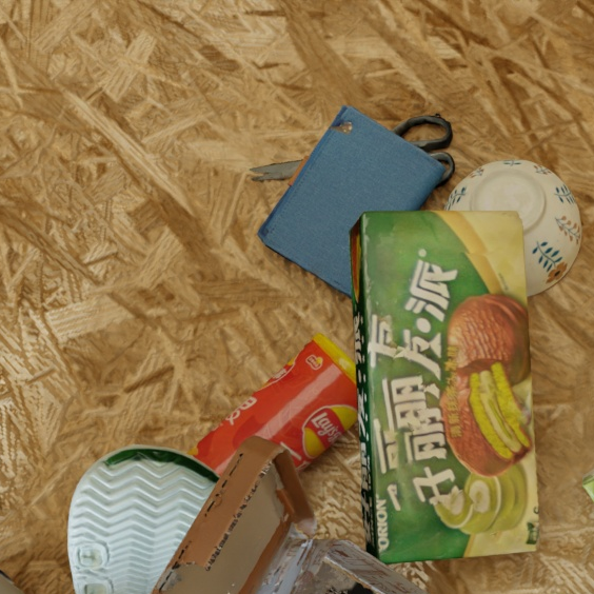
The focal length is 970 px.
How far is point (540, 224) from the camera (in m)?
0.722
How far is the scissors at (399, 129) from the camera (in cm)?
80.7
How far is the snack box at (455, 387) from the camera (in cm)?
67.3
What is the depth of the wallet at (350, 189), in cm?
77.9
